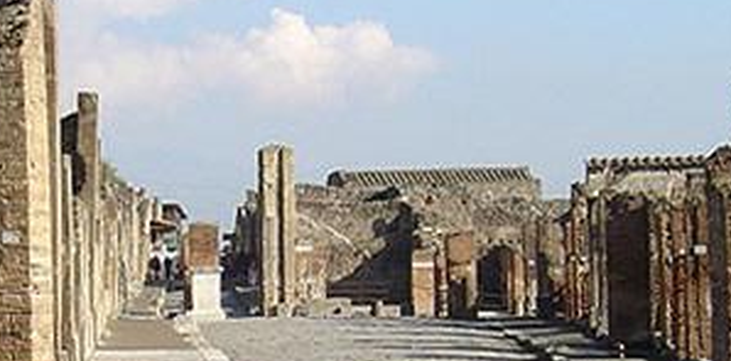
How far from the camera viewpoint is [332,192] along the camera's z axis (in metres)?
63.3

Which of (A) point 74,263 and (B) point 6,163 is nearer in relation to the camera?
(B) point 6,163

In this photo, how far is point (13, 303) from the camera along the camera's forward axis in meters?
15.4

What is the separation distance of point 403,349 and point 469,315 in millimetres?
17669

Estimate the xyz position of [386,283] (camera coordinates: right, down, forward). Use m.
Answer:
(0.62, 3.09, 60.67)

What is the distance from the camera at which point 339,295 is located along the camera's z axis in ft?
199

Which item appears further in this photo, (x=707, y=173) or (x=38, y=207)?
(x=707, y=173)

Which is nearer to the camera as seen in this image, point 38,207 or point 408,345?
point 38,207

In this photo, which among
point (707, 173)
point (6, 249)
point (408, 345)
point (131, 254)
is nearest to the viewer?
point (6, 249)

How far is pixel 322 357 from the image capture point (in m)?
29.8

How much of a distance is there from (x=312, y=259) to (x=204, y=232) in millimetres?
11018

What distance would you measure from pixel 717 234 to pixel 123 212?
29.5 meters

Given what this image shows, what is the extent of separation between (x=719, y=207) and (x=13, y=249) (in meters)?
8.70

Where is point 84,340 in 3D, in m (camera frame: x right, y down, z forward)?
(-3.52, 2.00, 25.27)

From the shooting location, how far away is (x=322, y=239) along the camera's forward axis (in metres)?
61.1

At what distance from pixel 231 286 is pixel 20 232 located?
56525 mm

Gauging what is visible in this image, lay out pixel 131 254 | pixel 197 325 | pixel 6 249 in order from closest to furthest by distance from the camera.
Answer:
pixel 6 249 < pixel 197 325 < pixel 131 254

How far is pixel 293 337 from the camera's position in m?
36.1

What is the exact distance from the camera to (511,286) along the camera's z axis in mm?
50763

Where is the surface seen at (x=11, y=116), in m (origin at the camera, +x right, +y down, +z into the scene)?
(-2.69, -0.48, 15.35)

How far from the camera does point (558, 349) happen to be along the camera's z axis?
2921cm

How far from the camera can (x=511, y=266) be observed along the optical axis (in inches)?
2003

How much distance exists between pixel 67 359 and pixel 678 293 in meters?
9.32
